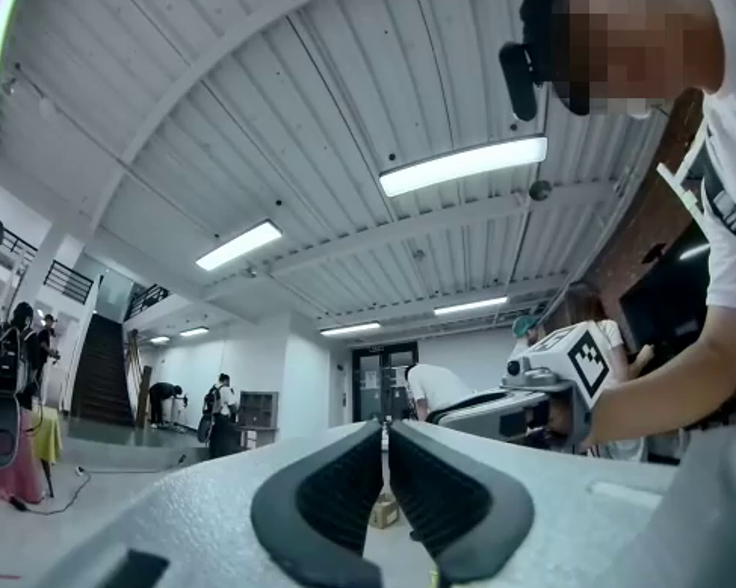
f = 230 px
Judging by eye, point [451, 209] is 7 ft from the camera.
Comparing point [392, 363] and point [443, 194], the smaller distance from the camera belongs to point [443, 194].
Between point [398, 365] and point [340, 197], the lens is nearest to point [340, 197].
The distance between the lens and point [522, 300] is 13 ft.
The 3D distance between point [443, 194] and point [522, 300] comes to 10 ft.
The camera is separated from point [278, 352] by 13 ft.
